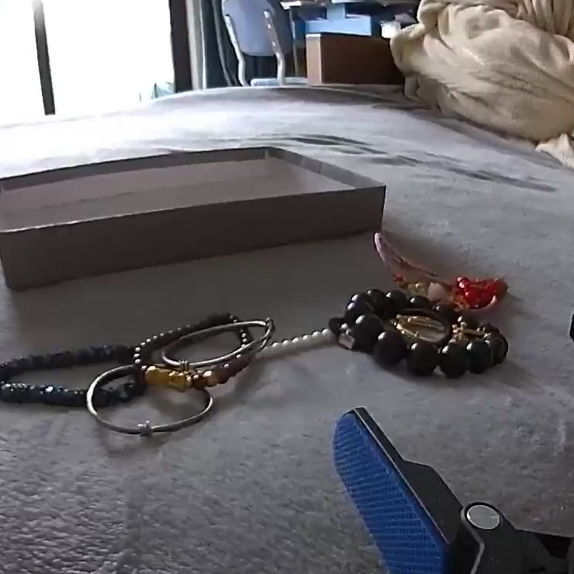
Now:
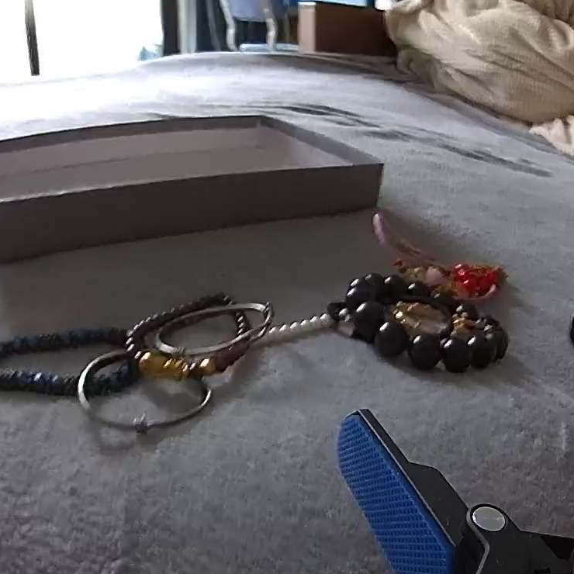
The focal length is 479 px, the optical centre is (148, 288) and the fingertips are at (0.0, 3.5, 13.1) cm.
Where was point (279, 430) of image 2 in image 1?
[278, 432]
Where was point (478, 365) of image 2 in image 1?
[476, 370]
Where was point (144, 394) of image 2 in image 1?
[150, 404]
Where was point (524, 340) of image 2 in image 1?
[525, 346]
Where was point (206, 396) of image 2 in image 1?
[209, 404]
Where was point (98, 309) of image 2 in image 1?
[109, 330]
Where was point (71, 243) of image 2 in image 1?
[82, 270]
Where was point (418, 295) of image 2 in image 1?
[418, 308]
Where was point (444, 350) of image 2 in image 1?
[441, 355]
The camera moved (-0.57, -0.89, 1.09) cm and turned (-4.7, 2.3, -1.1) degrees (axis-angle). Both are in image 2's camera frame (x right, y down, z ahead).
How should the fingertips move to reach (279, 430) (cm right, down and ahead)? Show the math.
In image 1: (278, 432)
Lens distortion: small
Corrected for the turn = (278, 432) rotated by (4.7, -2.3, 1.1) degrees = (253, 391)
Parallax in y = 391 − 430 = -39 px
Pixels from centre = 391 − 288 = 103 px
Depth = (focal length × move down − pixels from centre × move ahead) / parallax = (479 × (-0.89) − 103 × 1.09) / (-39) = (-426.31 − 112.27) / (-39) = -538.58 / (-39) = 13.8 cm
Right of the camera ≈ 4.0 cm
Down from the camera ≈ 4.3 cm
From the fingertips = (right, down, depth) − fingertips = (4.0, 4.3, 13.8) − (0.0, 3.5, 13.1) = (4.0, 0.8, 0.7) cm
Is that point where the fingertips would close? maybe
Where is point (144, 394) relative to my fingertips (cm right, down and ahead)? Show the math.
In image 1: (150, 404)
Lens distortion: small
Corrected for the turn = (150, 404) rotated by (4.7, -2.3, 1.1) degrees = (129, 363)
Parallax in y = 363 − 394 = -31 px
Pixels from centre = 363 − 288 = 75 px
Depth = (focal length × move down − pixels from centre × move ahead) / parallax = (479 × (-0.89) − 75 × 1.09) / (-31) = (-426.31 − 81.75) / (-31) = -508.06 / (-31) = 16.4 cm
Right of the camera = (x − centre x) × depth / focal length = (144 − 148) × 16.4 / 479 = -0.1 cm
Down from the camera = (y − centre y) × depth / focal length = (394 − 288) × 16.4 / 479 = 3.6 cm
From the fingertips = (right, down, depth) − fingertips = (-0.1, 3.6, 16.4) − (0.0, 3.5, 13.1) = (-0.1, 0.1, 3.3) cm
Is that point where the fingertips would close? no
